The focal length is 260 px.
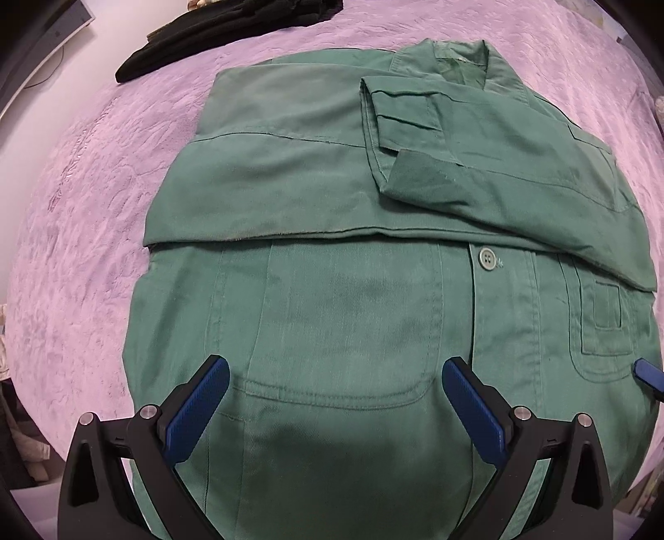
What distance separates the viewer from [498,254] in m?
0.182

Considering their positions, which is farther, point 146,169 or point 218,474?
point 146,169

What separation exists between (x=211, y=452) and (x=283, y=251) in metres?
0.159

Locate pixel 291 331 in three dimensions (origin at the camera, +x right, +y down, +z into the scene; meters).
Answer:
(-0.027, 0.033, 0.170)

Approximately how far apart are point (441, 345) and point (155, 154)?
0.370 meters

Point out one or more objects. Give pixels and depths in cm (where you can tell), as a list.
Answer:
- large green work jacket [348,307]: 17.5 cm
- black garment [216,29]
- purple bedspread [83,232]

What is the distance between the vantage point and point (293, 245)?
18.8 cm

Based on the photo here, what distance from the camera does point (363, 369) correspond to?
0.159 meters

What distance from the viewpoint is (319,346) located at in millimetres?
166

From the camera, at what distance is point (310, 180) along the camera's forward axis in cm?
19.6

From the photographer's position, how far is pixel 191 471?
132 millimetres

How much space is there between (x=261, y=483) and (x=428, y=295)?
0.583 feet

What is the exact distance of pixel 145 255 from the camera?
0.672 feet

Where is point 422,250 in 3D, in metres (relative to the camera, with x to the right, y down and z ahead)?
(0.069, -0.024, 0.185)

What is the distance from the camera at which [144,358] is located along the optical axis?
0.152 m

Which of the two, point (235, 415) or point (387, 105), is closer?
point (235, 415)

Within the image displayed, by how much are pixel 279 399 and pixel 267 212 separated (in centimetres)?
13.7

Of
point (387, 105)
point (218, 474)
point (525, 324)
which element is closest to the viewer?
point (218, 474)
